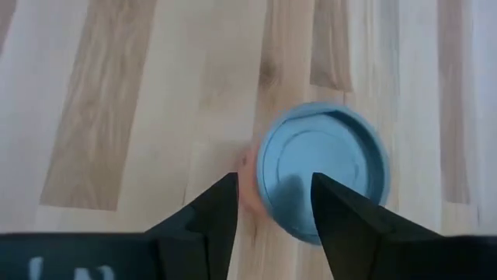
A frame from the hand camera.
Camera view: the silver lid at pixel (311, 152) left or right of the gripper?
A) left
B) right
B) right
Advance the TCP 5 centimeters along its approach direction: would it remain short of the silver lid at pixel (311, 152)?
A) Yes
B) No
B) No
